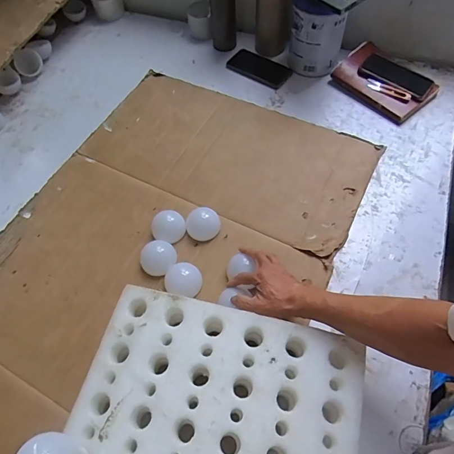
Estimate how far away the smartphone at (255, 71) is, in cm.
95.4
